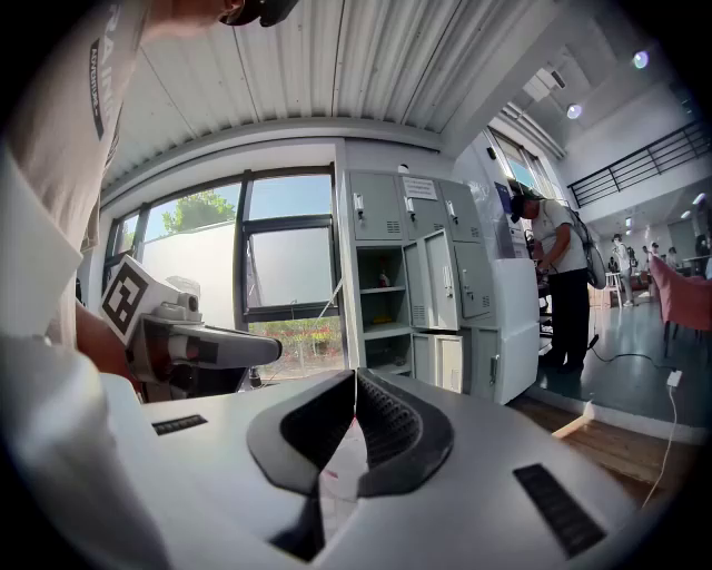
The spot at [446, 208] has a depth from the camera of 91.8 cm.
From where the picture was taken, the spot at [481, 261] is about 92.4 cm away.
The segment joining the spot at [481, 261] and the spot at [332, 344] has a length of 134.8 cm.
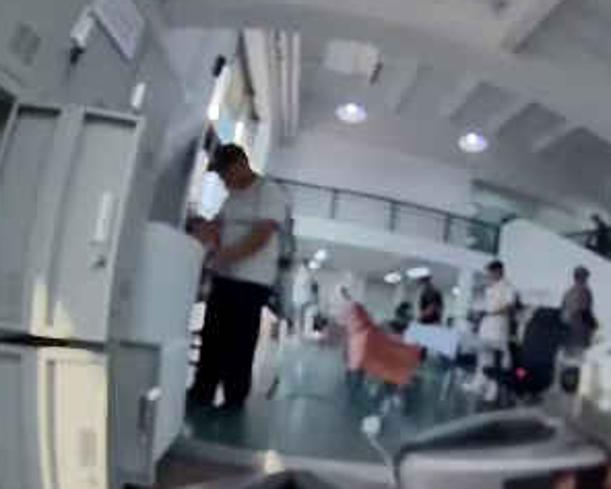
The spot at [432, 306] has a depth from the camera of 432.5 cm.
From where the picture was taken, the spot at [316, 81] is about 537.2 cm away.
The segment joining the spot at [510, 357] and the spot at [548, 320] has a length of 52.2 cm.
